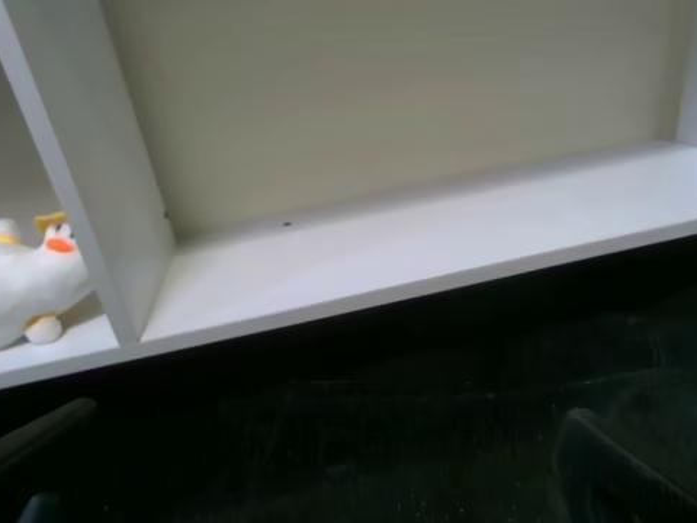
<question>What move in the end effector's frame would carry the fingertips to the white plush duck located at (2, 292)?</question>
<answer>left: 219 mm, down: 88 mm, forward: 186 mm</answer>
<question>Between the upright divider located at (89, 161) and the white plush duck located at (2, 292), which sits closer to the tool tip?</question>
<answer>the upright divider</answer>
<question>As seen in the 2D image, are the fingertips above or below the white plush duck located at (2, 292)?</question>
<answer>below</answer>
